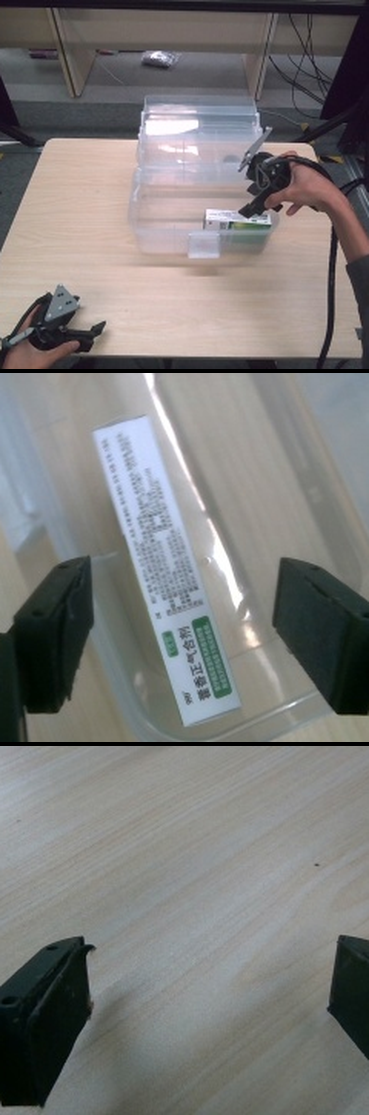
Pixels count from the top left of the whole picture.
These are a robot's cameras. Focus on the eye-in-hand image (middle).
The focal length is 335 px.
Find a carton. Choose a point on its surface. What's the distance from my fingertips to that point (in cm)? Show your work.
Where the fingertips would meet: at (179, 583), depth: about 11.2 cm
Carton: at (166, 573), depth: about 15.1 cm
Ahead = object depth - fingertip depth = 15.1 - 11.2 = 3.9 cm
Right of the fingertips: about -0.3 cm
Down from the fingertips: about -0.1 cm
Distance = sqrt(ahead^2 + right^2 + down^2) = sqrt(3.9^2 + (-0.3)^2 + (-0.1)^2) = 3.9 cm
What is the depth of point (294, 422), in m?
0.255
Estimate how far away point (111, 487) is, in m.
0.154
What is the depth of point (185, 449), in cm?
25.3
